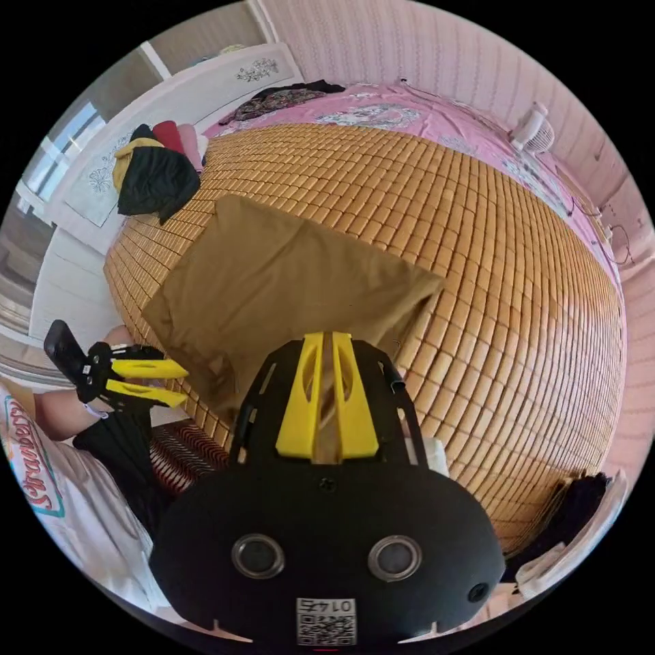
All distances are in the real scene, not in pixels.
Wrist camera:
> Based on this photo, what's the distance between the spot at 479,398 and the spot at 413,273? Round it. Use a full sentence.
The distance of the spot at 479,398 from the spot at 413,273 is about 7 inches.
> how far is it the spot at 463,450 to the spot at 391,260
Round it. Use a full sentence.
As the crow flies, the spot at 463,450 to the spot at 391,260 is 10 inches.
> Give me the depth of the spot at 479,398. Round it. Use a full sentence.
The distance from the camera to the spot at 479,398 is 7 inches.
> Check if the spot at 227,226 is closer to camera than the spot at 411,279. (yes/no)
no
